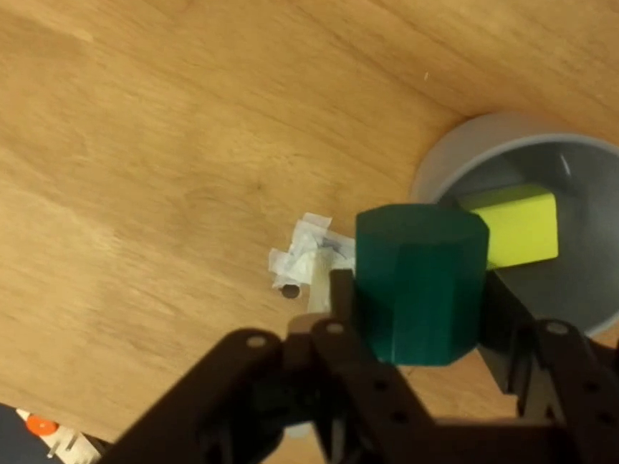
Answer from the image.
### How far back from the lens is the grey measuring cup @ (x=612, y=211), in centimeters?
~19.5 cm

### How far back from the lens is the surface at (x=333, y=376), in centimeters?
~10.3 cm

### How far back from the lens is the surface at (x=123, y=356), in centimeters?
~28.9 cm

